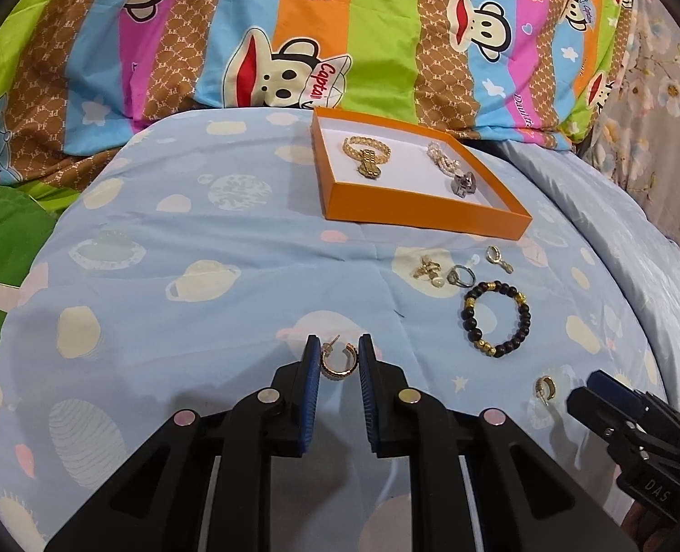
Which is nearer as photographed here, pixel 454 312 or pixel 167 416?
pixel 167 416

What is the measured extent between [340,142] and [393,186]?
10.0cm

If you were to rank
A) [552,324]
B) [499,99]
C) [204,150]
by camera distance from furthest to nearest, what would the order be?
[499,99] → [204,150] → [552,324]

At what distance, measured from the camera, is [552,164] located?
1.427ft

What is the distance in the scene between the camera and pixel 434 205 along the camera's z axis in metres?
0.204

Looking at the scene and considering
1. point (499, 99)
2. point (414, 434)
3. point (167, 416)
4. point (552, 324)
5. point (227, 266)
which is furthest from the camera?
point (499, 99)

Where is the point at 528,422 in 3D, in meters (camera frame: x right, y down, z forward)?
(0.114, 0.089, 0.123)

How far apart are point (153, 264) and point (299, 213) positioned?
11.1 cm

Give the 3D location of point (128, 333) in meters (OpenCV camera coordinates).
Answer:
(-0.112, 0.031, 0.115)

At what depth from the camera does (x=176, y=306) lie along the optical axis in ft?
0.438

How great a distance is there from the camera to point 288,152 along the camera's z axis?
10.57 inches

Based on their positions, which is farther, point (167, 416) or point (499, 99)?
point (499, 99)

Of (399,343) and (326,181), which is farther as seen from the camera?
(326,181)

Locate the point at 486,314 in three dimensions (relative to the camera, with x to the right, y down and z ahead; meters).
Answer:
(0.102, 0.027, 0.174)

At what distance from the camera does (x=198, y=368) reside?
0.380 feet

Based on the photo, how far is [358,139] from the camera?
0.316 meters

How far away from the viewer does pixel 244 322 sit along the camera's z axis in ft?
0.453

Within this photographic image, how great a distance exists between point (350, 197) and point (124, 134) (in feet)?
1.486

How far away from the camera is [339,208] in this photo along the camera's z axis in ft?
0.646

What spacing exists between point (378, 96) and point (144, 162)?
0.387m

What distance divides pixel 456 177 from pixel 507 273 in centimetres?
14.7

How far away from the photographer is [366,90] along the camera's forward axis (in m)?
0.420

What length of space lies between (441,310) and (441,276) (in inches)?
1.17
